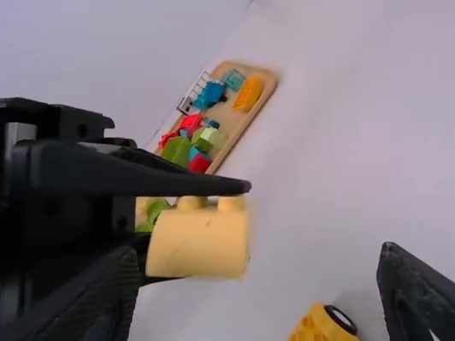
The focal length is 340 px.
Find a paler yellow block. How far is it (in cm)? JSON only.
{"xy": [197, 240], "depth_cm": 11.0}
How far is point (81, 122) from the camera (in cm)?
16.9
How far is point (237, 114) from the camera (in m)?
0.57
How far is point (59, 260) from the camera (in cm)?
12.0
